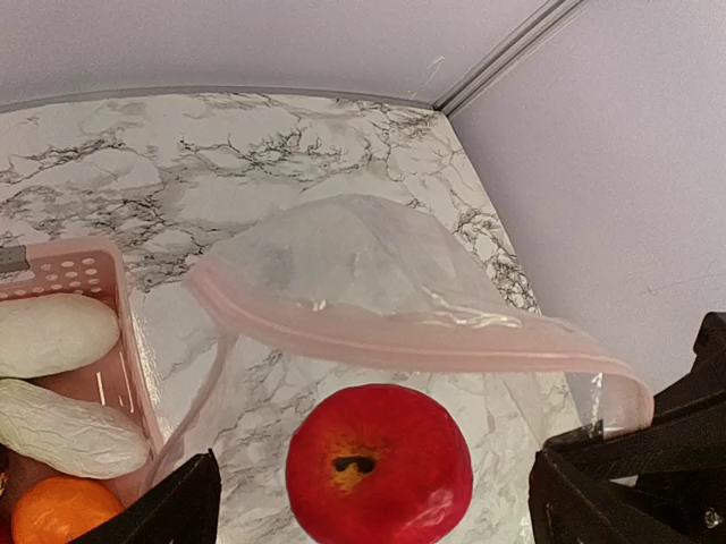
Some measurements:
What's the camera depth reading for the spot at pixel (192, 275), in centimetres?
30.7
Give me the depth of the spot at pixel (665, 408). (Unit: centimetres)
8.2
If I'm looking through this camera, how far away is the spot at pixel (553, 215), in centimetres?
56.8
